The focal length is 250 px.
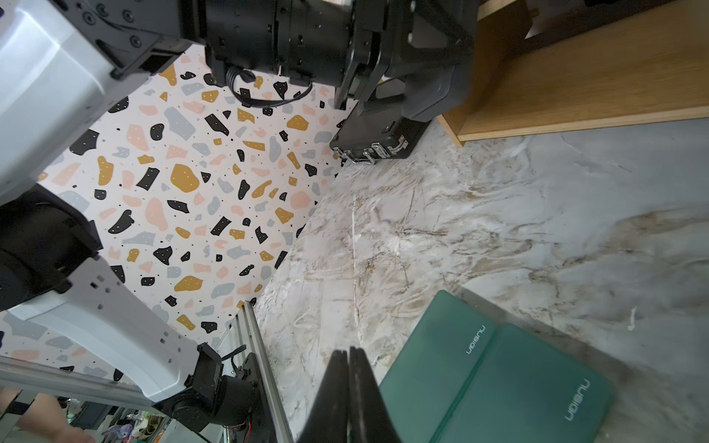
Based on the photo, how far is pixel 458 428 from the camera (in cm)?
19.7

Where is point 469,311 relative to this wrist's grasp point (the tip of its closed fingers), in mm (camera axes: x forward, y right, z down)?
(143, 114, 31)

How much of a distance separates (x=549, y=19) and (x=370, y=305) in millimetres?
531

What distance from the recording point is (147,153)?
578 millimetres

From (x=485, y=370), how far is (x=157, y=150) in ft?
2.402

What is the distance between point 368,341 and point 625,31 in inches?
17.97

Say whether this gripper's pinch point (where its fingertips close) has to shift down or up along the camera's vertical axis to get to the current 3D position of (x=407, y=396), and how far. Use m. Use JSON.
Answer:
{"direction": "down", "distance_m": 0.106}

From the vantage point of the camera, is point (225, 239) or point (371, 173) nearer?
point (371, 173)

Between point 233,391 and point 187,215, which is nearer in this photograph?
point 233,391

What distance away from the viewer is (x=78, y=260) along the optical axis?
257 mm

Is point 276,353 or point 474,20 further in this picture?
point 276,353

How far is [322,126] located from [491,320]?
671 millimetres

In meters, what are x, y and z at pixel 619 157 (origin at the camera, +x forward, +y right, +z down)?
(0.239, 0.261, -0.056)

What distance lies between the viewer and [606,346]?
7.20 inches

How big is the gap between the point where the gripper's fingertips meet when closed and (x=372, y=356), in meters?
0.255

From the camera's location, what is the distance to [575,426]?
0.512ft

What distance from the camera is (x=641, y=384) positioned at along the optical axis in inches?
6.43

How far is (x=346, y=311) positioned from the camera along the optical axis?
1.315 ft

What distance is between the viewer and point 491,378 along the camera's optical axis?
199mm

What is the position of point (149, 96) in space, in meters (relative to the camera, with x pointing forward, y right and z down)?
(0.565, -0.455, -0.263)

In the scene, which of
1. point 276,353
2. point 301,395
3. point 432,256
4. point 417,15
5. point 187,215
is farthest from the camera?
point 187,215

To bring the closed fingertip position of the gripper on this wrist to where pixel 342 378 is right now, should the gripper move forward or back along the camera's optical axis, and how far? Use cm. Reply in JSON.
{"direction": "back", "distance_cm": 1.8}

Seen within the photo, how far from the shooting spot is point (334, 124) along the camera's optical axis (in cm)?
77.2

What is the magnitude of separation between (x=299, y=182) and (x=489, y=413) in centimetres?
66.2

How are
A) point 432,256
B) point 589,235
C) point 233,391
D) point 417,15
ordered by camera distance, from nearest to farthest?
point 417,15 < point 589,235 < point 432,256 < point 233,391

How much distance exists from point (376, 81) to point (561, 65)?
0.297 metres

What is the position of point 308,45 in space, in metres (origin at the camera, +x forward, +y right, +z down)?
(0.185, -0.030, -0.121)
